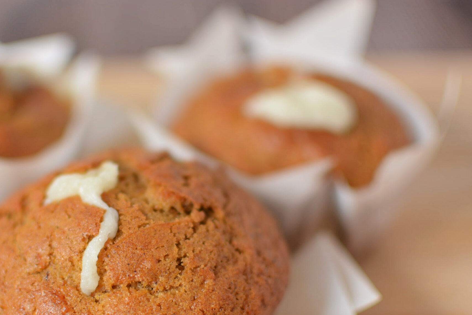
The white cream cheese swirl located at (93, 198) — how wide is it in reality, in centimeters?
1.7cm

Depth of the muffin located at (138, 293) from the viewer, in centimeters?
17.3cm

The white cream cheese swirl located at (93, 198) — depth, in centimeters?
18.2cm

